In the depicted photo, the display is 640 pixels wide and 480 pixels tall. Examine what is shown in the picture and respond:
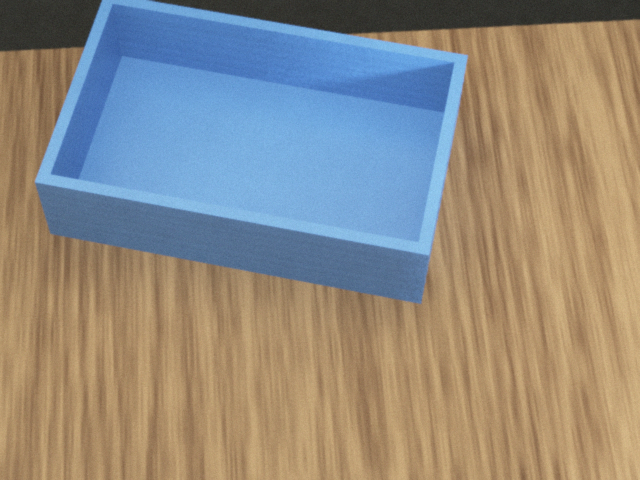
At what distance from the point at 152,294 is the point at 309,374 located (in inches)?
2.22

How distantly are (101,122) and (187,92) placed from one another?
3.1 centimetres

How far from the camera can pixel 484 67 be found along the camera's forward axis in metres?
0.484

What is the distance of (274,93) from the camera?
0.474 m

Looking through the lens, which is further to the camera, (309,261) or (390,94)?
(390,94)

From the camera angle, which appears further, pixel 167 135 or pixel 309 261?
pixel 167 135

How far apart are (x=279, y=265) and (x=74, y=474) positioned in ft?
0.291

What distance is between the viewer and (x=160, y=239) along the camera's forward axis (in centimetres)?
43.6

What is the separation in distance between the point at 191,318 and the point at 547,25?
0.168 metres

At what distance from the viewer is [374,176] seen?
1.500ft

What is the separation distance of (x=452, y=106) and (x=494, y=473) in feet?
0.375

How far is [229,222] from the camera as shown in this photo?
0.418m

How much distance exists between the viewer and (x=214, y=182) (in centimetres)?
45.5

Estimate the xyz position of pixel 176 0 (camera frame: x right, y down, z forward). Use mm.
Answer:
(-62, -104, 608)

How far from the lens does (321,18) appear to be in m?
0.626

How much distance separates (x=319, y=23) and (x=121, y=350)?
24.8 cm

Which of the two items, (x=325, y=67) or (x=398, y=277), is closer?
(x=398, y=277)

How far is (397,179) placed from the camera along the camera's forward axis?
0.457m

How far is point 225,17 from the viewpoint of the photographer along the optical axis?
455 mm

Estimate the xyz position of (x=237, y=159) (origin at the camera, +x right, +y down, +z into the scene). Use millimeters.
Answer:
(-27, -27, 460)

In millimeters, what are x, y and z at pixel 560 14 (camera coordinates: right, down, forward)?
(109, -103, 636)
